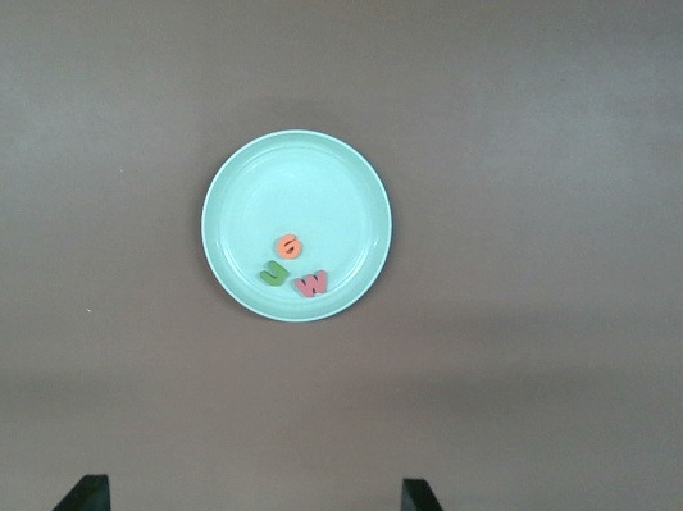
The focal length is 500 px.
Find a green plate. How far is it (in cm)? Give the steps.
Position in the image: (232, 192)
Edge pixels: (296, 129), (296, 322)
Apparent span = 322 − 129 = 193 px
Real span ≈ 20.0 cm
Distance from the camera = focal length × real span / apparent span = 500 × 20.0 / 193 = 51.8 cm
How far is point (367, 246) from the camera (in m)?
0.536
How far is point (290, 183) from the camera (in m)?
0.527
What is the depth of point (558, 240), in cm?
54.7
